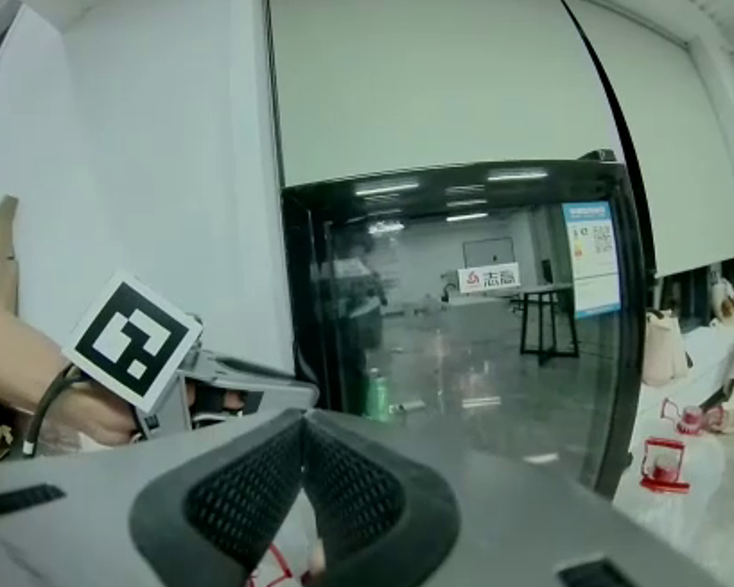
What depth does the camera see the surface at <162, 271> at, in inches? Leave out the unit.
28.2
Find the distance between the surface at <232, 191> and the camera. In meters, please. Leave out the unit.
0.727
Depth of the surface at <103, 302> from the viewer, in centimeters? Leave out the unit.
11.4
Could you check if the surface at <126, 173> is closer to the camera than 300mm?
No.
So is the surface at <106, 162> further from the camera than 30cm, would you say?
Yes.
